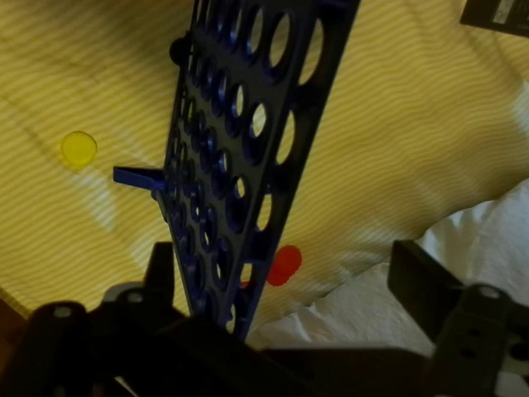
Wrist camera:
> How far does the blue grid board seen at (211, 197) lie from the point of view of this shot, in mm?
Estimated at 223 millimetres.
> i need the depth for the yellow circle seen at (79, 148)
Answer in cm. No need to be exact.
That's 38 centimetres.
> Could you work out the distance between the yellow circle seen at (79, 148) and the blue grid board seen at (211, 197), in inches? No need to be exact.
I get 8 inches.
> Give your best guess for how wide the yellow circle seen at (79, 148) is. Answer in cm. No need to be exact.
Probably around 3 centimetres.
